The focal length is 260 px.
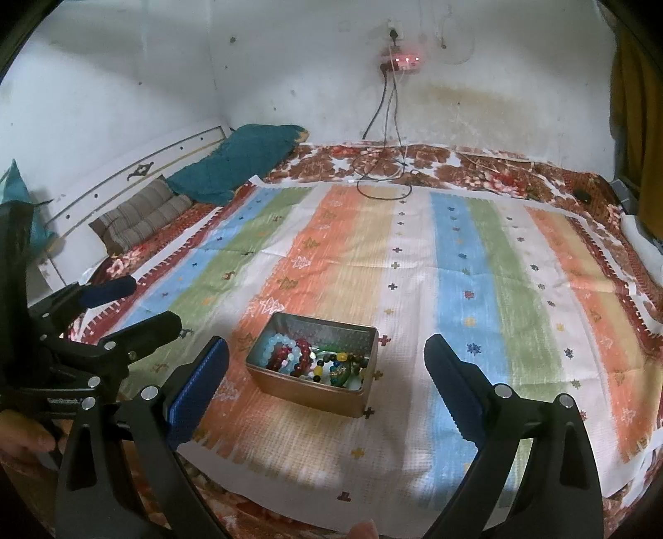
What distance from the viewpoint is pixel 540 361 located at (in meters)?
0.266

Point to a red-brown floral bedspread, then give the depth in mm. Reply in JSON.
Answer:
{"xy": [477, 166], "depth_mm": 812}

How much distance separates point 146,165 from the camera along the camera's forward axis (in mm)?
805

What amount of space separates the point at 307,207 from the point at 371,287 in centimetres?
36.7

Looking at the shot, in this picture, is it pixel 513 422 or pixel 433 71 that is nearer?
pixel 513 422

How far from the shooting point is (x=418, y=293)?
0.415 m

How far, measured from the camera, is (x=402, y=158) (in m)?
0.920

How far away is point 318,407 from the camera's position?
0.274 metres

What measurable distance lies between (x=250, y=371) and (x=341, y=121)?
111.1cm

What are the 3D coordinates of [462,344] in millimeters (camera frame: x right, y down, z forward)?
(190, 105, 322)

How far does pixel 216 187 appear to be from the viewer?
0.849 m

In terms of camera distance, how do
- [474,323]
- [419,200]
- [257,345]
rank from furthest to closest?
[419,200]
[474,323]
[257,345]

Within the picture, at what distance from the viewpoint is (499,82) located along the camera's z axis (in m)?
0.646

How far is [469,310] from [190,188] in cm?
98.8

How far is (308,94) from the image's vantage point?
97.7 centimetres

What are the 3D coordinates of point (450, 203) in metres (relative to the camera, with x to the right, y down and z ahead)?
(0.348, -0.197, 0.667)

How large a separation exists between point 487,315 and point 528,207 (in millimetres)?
554

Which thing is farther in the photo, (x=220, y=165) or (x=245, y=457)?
(x=220, y=165)
